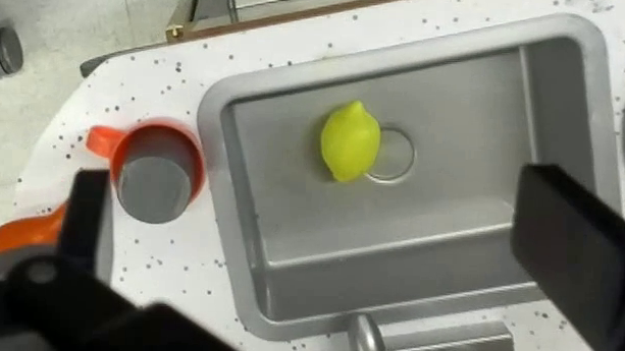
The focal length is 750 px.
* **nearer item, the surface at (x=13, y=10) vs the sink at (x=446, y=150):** the sink at (x=446, y=150)
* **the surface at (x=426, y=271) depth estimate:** 561 mm
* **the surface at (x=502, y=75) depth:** 562 mm
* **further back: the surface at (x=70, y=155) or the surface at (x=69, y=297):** the surface at (x=70, y=155)
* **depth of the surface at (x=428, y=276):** 558 mm
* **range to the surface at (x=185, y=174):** 405 mm
